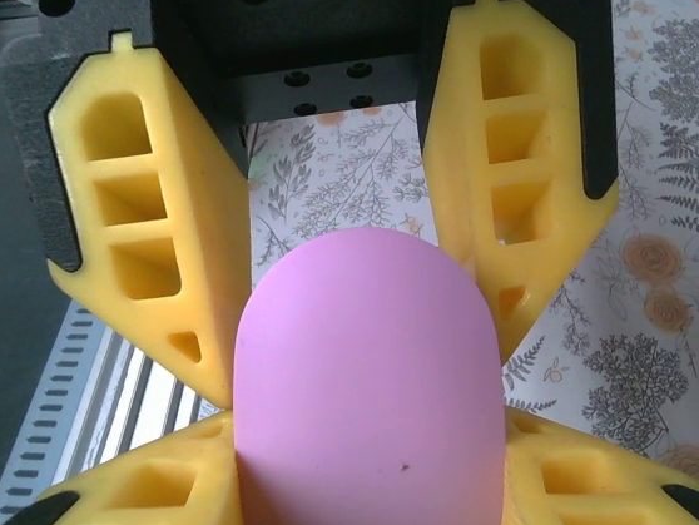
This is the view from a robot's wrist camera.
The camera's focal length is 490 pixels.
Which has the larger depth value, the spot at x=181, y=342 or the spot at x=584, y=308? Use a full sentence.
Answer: Of the two, the spot at x=181, y=342 and the spot at x=584, y=308, the farther is the spot at x=584, y=308.
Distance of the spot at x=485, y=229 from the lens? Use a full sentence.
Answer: Looking through the camera, the spot at x=485, y=229 is about 8.0 cm away.
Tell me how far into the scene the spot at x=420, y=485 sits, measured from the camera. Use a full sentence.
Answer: The depth of the spot at x=420, y=485 is 6.9 cm.
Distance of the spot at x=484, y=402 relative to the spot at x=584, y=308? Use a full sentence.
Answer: The segment joining the spot at x=584, y=308 and the spot at x=484, y=402 has a length of 29.9 cm.
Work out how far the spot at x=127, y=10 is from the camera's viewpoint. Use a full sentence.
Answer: Measured from the camera, the spot at x=127, y=10 is 7.6 cm away.
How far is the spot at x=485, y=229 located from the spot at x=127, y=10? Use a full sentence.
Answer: The direct distance between the spot at x=485, y=229 and the spot at x=127, y=10 works out to 6.7 cm.
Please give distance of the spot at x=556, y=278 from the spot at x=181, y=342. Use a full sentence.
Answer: The spot at x=181, y=342 lies at a distance from the spot at x=556, y=278 of about 6.4 cm.
